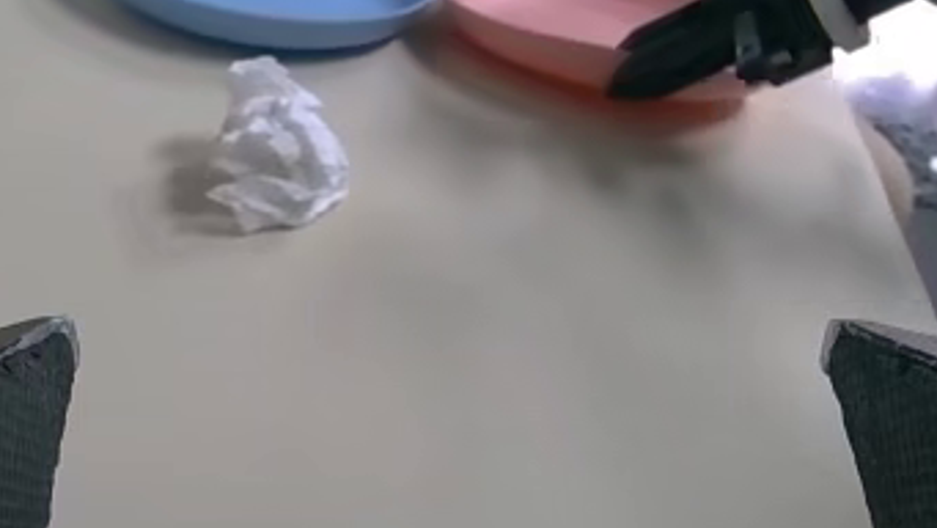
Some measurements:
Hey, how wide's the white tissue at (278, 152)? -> 4.8 centimetres
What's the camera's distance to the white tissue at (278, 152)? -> 38.7 centimetres
